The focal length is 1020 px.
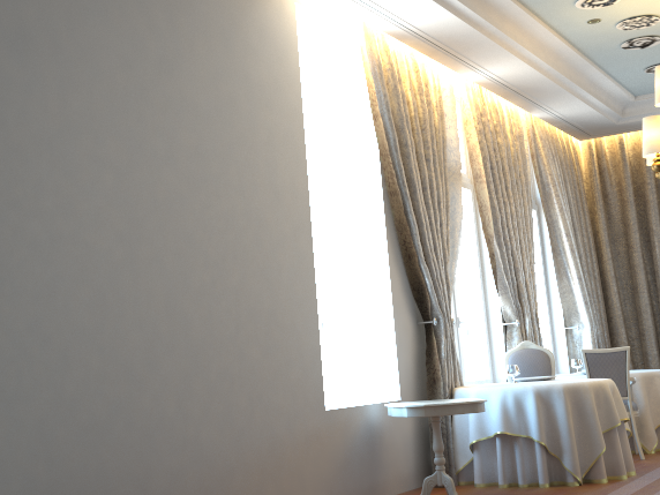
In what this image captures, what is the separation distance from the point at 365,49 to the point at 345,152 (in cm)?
99

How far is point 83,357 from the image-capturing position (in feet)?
18.5

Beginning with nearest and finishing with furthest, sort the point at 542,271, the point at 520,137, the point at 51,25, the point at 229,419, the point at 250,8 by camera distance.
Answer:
the point at 51,25, the point at 229,419, the point at 250,8, the point at 520,137, the point at 542,271

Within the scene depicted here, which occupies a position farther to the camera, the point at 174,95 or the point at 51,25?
the point at 174,95

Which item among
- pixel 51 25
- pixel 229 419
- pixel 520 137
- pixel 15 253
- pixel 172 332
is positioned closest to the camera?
pixel 15 253

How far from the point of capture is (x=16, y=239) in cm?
528

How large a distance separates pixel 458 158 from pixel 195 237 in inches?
185

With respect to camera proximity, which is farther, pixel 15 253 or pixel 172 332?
pixel 172 332

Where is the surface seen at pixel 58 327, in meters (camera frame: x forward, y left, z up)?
(5.48, 1.47, -0.43)

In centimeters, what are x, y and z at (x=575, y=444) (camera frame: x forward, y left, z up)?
(886, -203, -163)

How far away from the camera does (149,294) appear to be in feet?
20.4

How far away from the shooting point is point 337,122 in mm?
9639

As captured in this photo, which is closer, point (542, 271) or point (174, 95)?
point (174, 95)

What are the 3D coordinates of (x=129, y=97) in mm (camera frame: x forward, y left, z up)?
(6254, 1245, 932)

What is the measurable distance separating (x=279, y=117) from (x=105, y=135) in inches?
83.8

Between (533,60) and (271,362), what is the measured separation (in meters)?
5.15

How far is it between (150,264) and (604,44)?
679 centimetres

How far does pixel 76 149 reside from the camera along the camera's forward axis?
5.77 m

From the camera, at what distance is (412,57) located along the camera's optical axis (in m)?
10.1

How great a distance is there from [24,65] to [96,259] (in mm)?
1172

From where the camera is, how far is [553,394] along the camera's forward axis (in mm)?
8957

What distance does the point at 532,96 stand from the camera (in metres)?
12.2

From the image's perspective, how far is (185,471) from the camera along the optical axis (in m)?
6.33
